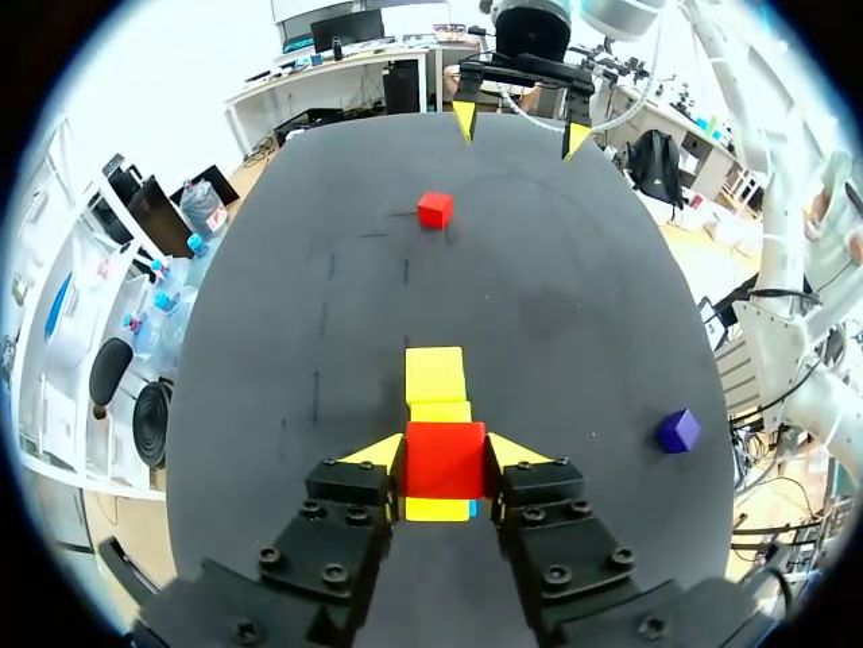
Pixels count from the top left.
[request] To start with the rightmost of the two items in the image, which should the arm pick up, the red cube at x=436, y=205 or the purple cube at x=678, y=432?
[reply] the purple cube
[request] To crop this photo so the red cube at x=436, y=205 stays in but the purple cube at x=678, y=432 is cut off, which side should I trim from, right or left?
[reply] right
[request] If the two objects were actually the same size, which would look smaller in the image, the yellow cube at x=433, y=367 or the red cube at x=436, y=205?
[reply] the red cube
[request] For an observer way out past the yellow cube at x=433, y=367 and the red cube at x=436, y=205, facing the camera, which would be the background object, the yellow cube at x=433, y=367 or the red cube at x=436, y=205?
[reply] the yellow cube
